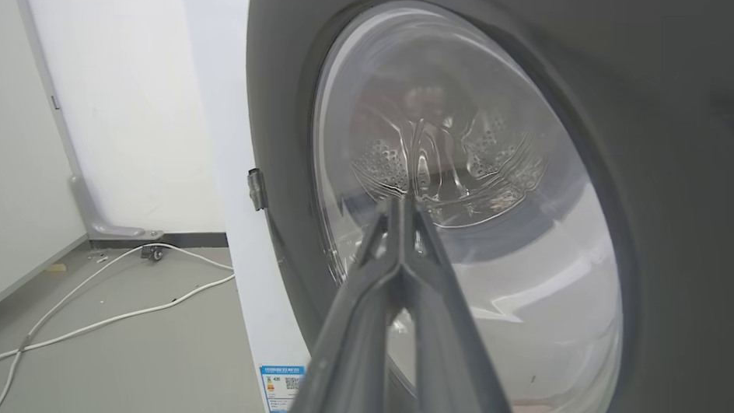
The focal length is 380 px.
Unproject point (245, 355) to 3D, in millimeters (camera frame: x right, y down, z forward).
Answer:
(-251, 309, 839)

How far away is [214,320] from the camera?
948mm

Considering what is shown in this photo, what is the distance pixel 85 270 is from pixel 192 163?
439 mm

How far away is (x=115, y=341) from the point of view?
0.909 m

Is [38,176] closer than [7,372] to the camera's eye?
No

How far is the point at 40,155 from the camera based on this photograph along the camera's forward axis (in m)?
1.046

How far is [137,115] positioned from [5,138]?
0.281 m

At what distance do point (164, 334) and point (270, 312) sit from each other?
0.496 metres

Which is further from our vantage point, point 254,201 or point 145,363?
point 145,363

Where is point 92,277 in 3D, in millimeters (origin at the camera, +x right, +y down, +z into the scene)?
(-762, 196, 1142)

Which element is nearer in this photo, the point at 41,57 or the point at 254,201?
the point at 254,201

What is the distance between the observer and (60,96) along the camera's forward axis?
3.490 ft

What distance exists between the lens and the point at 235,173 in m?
0.472

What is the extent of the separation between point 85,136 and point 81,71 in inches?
7.10

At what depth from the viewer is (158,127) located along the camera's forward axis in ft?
3.555

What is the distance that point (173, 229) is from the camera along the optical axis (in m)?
1.225

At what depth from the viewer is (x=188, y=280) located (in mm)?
1102
